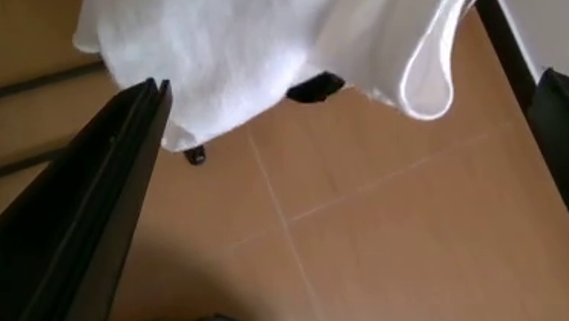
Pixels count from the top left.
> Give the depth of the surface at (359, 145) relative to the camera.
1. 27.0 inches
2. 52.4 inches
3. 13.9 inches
2.
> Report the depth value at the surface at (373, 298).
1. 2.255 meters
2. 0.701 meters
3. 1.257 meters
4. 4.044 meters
3.
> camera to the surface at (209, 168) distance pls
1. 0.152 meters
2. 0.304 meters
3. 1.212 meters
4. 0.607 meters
3.
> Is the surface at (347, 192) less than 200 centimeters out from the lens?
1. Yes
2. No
1.
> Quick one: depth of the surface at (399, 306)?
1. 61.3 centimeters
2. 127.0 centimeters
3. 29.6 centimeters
2.
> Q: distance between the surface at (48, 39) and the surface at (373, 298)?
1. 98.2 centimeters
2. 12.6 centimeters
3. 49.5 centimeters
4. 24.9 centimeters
1.
